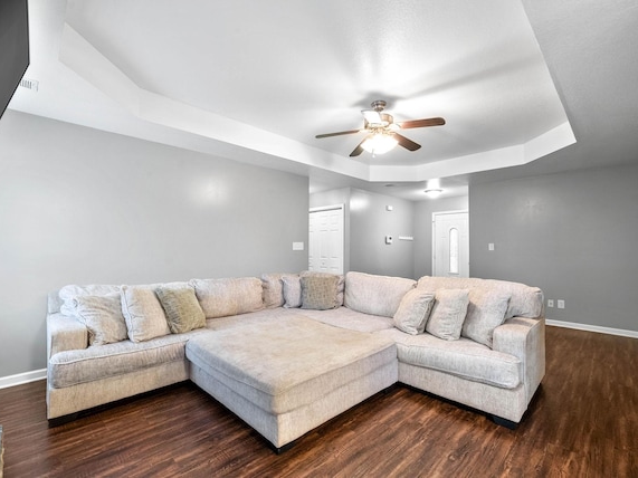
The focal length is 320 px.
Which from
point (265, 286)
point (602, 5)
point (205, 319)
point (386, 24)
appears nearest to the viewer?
point (602, 5)

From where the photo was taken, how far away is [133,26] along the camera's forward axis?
2.14m

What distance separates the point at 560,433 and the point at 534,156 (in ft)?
10.9

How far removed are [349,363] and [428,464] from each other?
705mm

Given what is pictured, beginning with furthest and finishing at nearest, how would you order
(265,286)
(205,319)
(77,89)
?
(265,286) → (205,319) → (77,89)

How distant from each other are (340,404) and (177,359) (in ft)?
4.65

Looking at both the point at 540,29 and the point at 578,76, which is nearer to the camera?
the point at 540,29

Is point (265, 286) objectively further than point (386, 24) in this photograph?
Yes

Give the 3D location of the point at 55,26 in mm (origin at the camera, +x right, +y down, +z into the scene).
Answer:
(-1474, -1191, 1839)

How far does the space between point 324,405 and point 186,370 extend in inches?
53.1

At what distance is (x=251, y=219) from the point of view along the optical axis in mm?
4590

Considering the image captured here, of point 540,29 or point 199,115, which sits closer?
point 540,29

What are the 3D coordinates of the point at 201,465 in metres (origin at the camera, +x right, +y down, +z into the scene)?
(-0.64, 1.24, 1.78)

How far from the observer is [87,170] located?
3251 millimetres

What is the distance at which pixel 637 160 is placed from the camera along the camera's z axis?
415 centimetres

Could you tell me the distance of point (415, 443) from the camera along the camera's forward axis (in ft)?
6.42

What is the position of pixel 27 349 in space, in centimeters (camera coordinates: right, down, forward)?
(-260, 98, 294)

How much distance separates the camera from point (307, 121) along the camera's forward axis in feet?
12.0

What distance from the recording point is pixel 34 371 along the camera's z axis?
296 cm

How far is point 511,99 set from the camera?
3025 millimetres

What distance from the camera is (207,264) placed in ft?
13.6

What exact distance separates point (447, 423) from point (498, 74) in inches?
105

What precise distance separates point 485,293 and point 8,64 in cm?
309
